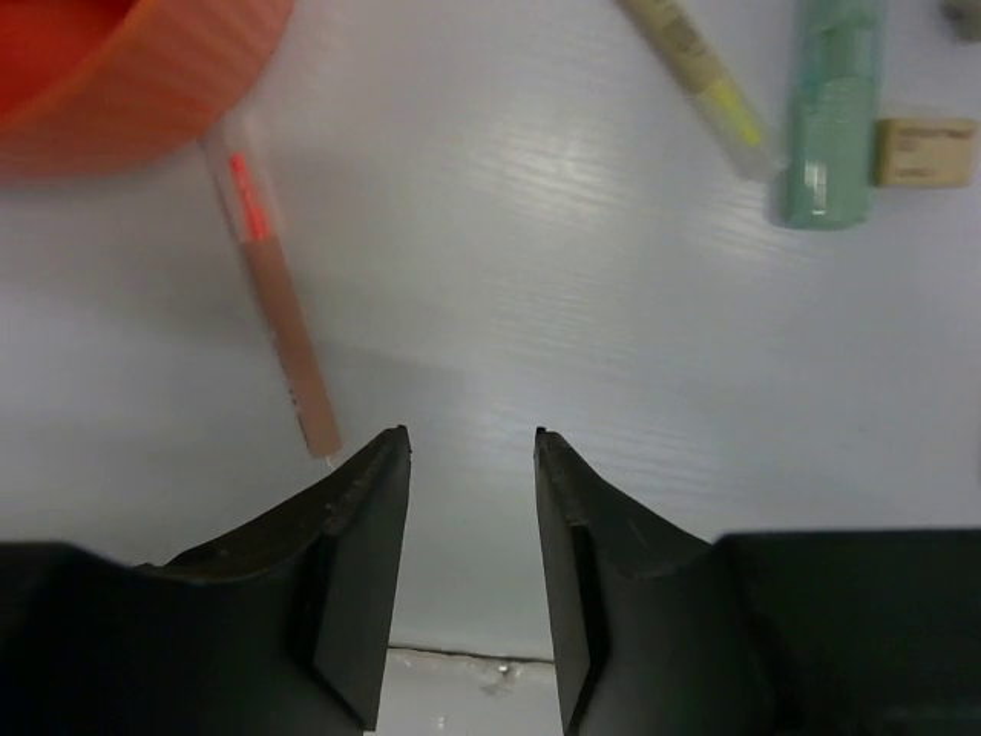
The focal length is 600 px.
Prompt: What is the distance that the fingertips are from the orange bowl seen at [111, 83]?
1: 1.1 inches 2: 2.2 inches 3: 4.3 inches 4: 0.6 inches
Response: 3

